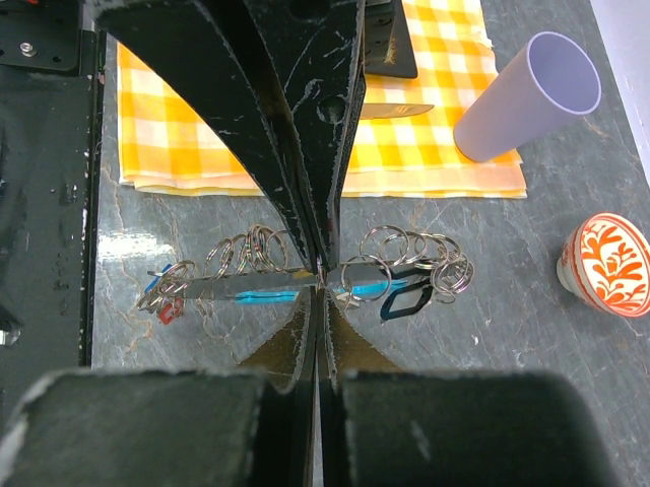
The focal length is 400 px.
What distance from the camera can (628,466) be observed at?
42.6cm

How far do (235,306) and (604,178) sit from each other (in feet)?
1.716

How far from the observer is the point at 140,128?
343 millimetres

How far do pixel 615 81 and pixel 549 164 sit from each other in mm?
238

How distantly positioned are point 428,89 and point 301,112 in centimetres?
41.7

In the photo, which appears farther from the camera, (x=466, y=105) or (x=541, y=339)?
(x=466, y=105)

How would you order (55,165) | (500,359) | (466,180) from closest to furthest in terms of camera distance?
1. (55,165)
2. (500,359)
3. (466,180)

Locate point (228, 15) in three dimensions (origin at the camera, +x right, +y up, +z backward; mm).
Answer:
(-19, 45, -77)

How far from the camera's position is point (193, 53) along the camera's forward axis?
81mm

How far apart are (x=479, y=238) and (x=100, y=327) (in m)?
0.380

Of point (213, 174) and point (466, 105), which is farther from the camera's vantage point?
point (466, 105)

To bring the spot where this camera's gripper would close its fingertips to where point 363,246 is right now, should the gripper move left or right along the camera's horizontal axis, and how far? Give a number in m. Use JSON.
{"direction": "right", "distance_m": 0.041}

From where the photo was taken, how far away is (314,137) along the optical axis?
11.0 centimetres

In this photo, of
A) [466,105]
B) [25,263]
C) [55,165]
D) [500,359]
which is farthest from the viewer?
[466,105]

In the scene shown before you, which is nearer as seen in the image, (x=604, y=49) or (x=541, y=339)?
(x=541, y=339)

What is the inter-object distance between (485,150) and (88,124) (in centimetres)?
39.6

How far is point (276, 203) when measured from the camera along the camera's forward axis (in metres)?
0.132

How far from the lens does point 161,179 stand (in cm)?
33.7

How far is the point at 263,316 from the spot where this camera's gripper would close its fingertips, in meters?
0.206

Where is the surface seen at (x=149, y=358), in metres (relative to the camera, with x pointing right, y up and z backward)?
(-0.135, -0.089, -0.308)

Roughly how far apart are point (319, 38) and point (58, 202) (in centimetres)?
31.7

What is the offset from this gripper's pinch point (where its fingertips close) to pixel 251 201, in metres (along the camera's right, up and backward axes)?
(-0.065, 0.061, -0.219)

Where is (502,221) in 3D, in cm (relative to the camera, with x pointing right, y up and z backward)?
(20.8, 2.6, -45.9)

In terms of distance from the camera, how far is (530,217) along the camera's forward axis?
1.557 feet

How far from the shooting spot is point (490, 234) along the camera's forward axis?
0.448 metres

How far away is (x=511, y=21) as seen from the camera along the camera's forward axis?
56.5 cm

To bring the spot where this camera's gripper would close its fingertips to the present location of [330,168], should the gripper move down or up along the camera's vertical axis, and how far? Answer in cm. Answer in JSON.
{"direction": "up", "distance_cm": 4.3}
